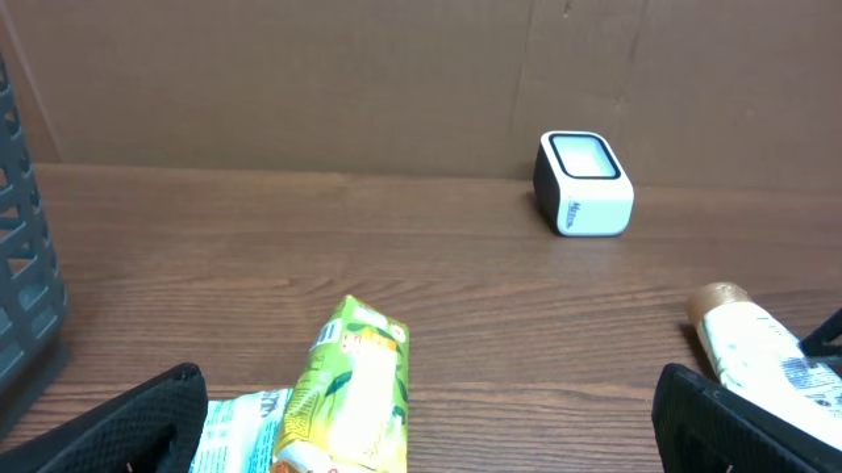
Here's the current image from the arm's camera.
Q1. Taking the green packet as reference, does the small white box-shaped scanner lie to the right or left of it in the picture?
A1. right

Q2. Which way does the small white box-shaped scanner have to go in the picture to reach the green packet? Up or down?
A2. down

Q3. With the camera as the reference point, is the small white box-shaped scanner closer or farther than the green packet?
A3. farther

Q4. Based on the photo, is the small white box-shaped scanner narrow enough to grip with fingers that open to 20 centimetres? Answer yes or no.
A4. yes

